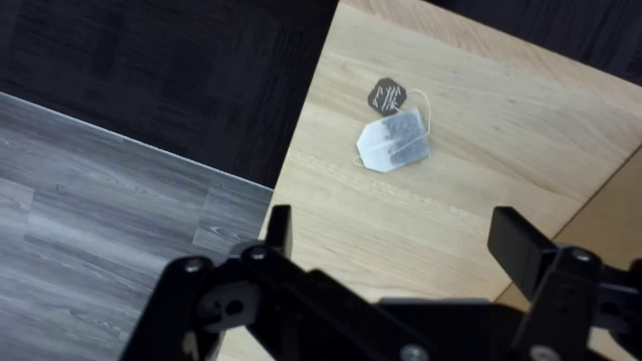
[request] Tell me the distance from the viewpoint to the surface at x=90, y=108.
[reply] around 45.4 in
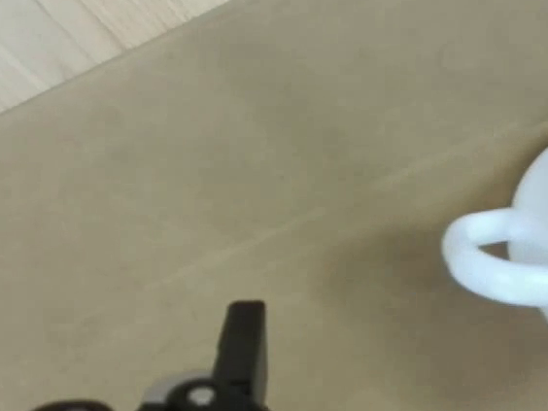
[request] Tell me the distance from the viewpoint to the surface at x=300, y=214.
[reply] around 10.0 in
